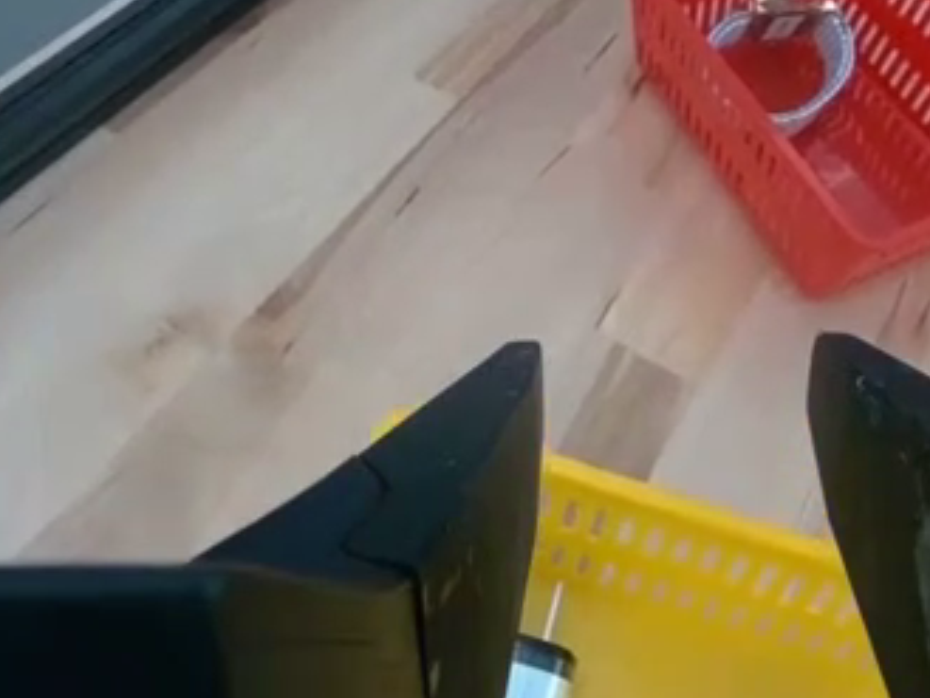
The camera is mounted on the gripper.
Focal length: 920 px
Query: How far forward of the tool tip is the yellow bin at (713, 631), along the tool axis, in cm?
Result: 9.3 centimetres
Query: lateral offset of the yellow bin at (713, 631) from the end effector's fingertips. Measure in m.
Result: right 0.019 metres
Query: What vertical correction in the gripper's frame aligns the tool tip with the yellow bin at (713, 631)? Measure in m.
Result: down 0.129 metres
